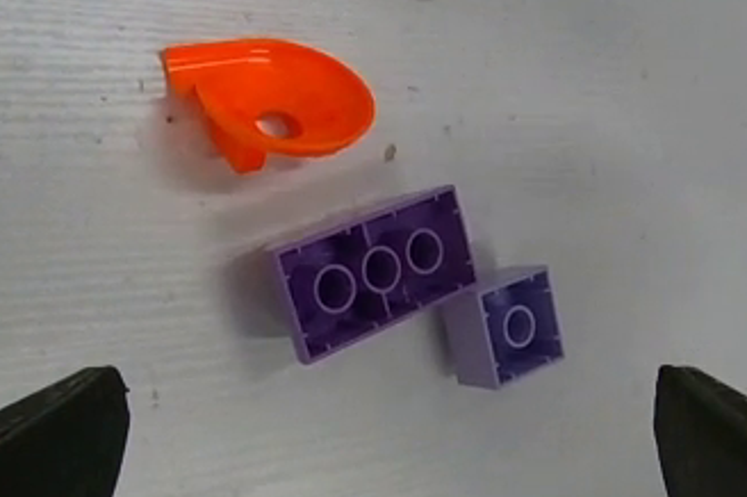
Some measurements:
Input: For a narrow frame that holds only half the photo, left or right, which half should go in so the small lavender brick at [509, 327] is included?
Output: right
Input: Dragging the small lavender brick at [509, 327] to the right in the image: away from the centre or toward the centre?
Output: away from the centre
